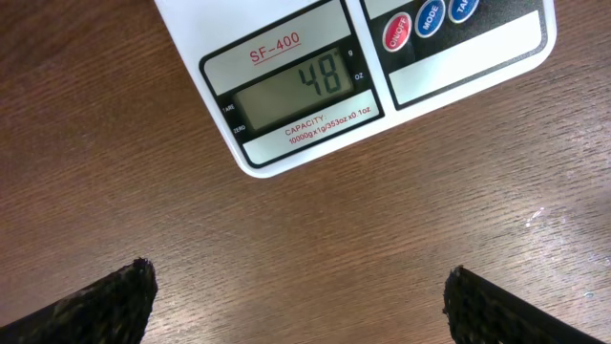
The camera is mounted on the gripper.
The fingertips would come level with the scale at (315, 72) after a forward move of 7.2 centimeters.
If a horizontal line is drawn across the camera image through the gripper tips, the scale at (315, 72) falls above it.
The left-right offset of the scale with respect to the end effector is 0.5 centimeters to the right.
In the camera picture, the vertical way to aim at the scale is up.
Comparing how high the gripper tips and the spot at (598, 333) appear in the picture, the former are higher.
